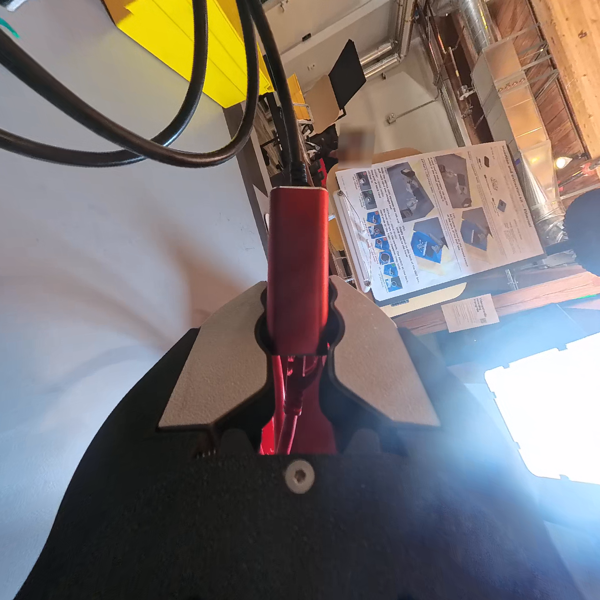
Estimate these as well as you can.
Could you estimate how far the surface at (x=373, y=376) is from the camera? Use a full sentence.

The photo places the surface at (x=373, y=376) at a depth of 0.075 m.

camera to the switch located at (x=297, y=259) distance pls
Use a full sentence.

The switch located at (x=297, y=259) lies at roughly 0.095 m from the camera.

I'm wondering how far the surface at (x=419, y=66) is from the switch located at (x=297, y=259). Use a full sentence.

In the real scene, the switch located at (x=297, y=259) and the surface at (x=419, y=66) are separated by 6.059 m, point to point.

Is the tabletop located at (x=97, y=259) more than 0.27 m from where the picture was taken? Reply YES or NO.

NO

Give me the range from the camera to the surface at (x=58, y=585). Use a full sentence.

Looking through the camera, the surface at (x=58, y=585) is about 0.039 m away.

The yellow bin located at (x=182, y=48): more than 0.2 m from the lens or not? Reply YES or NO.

YES

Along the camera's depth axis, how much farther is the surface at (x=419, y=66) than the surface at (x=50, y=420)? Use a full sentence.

The depth gap between the surface at (x=50, y=420) and the farther surface at (x=419, y=66) is 4.125 m.

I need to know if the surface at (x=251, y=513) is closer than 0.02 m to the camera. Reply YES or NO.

NO

